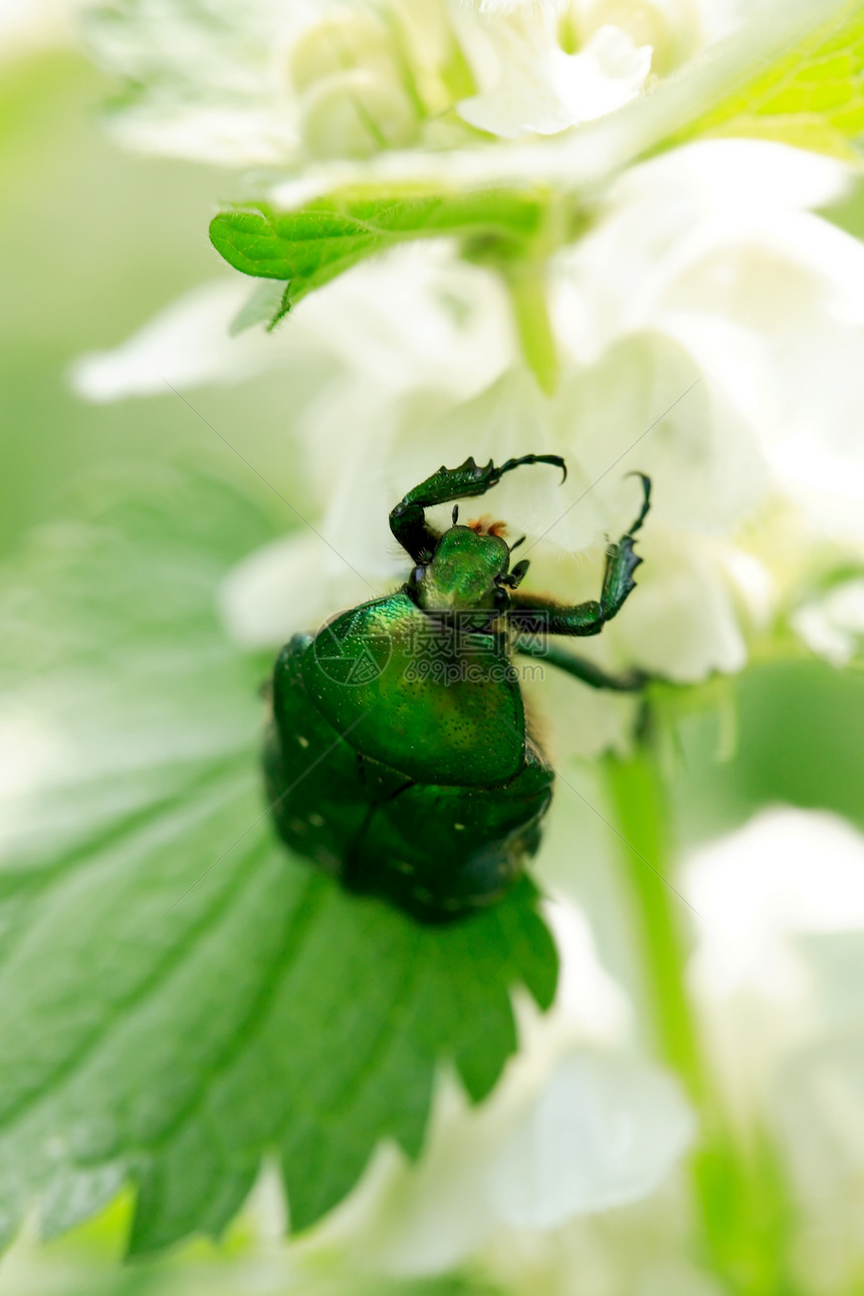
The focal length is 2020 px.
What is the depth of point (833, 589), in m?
0.08
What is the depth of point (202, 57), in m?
0.08
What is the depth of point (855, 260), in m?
0.07
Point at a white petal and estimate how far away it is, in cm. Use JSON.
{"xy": [179, 350], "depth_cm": 8.7}
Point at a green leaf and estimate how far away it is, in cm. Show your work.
Location: (363, 229)
Edge pixels: (218, 250), (545, 204)
Size in pixels = sqrt((545 - 218)^2 + (250 - 204)^2) = 330 px
Real size ≈ 1.1 cm
Distance = focal length * real size / size in pixels = 2020 * 1.1 / 330 = 6.7 cm
